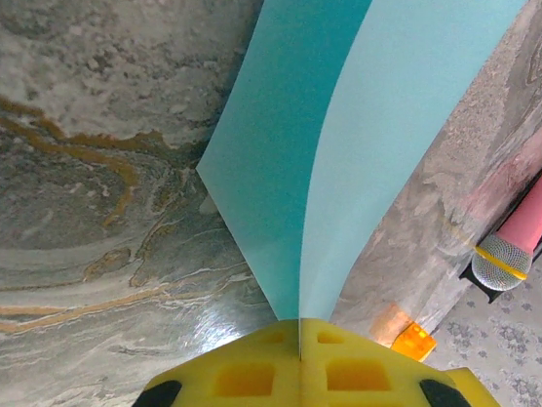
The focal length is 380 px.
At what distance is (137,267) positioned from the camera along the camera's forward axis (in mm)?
89

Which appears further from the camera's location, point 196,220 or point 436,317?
point 436,317

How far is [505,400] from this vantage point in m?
0.61

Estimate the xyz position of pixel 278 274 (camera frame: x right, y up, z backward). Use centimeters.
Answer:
(0.2, -1.5, -8.2)

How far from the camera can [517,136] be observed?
227 millimetres

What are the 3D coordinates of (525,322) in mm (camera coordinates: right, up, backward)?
(414, -194, -597)

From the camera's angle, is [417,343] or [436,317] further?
[436,317]

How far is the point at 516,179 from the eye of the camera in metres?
0.31

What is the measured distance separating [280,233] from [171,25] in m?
0.04

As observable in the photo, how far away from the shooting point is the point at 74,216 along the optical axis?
0.230 ft

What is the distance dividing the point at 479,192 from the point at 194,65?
244mm

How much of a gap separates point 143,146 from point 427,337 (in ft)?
1.38

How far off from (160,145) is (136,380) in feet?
0.27

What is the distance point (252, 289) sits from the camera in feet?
0.43

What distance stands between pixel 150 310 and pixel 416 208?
0.14 m

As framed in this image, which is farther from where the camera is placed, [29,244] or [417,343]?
[417,343]

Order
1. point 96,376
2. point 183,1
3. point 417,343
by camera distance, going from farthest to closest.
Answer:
1. point 417,343
2. point 96,376
3. point 183,1

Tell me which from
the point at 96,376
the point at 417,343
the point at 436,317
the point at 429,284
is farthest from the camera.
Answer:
the point at 436,317

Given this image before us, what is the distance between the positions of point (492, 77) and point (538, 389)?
0.65 metres

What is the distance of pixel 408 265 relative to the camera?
0.823ft

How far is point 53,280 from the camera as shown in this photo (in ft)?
0.25

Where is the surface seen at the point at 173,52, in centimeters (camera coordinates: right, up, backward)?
(-1.6, 2.5, -6.2)

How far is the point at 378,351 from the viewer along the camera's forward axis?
71 millimetres
